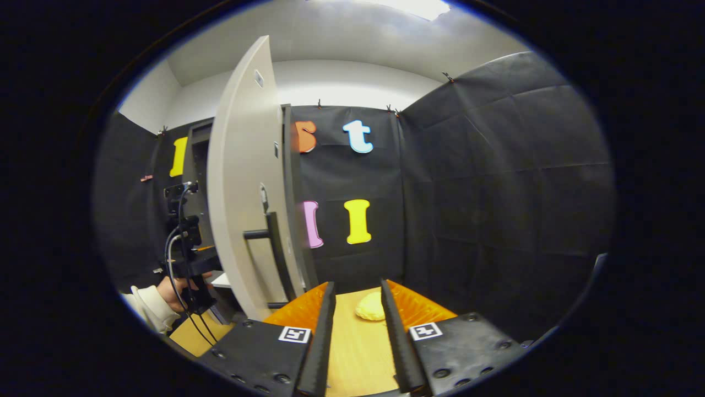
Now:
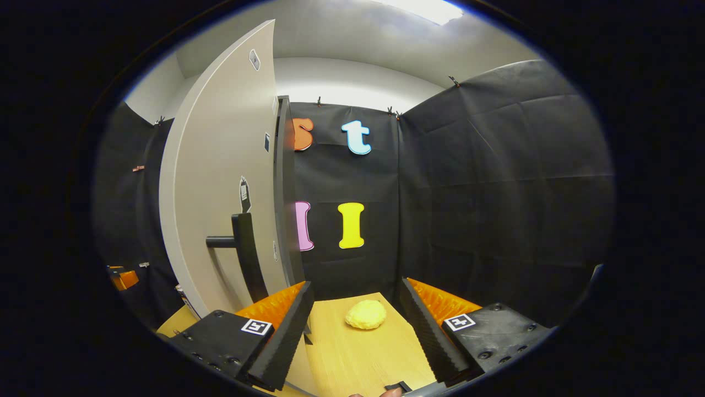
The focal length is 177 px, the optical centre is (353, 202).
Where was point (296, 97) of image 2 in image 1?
[296, 101]
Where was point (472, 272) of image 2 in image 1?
[476, 262]
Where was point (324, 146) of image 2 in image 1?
[328, 147]
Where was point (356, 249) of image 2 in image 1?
[363, 244]
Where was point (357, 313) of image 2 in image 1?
[366, 305]
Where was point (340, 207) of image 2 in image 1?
[346, 204]
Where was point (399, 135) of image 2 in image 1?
[399, 132]
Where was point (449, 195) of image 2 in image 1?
[450, 188]
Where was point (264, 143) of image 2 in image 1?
[274, 151]
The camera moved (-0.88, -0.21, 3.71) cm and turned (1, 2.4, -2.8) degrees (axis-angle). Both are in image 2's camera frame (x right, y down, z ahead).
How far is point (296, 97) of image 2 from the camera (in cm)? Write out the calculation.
In image 1: (296, 101)
Lens distortion: too large to triangulate
Depth by eye ~ 92.7 cm
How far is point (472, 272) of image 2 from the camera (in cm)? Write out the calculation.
In image 1: (476, 262)
Lens distortion: too large to triangulate
Depth by eye ~ 51.5 cm
